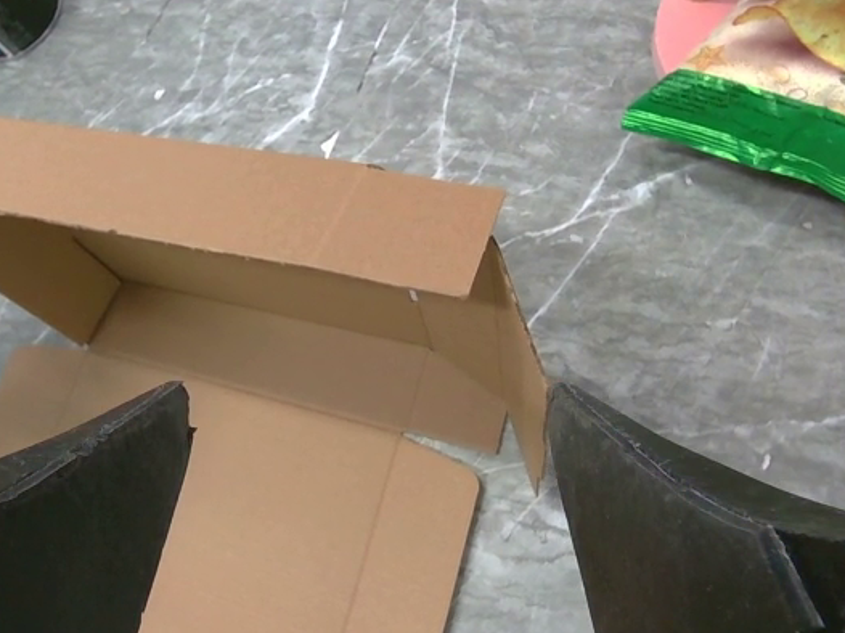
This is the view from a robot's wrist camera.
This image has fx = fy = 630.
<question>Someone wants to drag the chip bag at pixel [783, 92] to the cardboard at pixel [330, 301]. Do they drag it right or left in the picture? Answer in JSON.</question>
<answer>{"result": "left"}</answer>
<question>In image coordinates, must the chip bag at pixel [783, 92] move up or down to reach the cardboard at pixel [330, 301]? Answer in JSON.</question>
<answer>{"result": "down"}</answer>
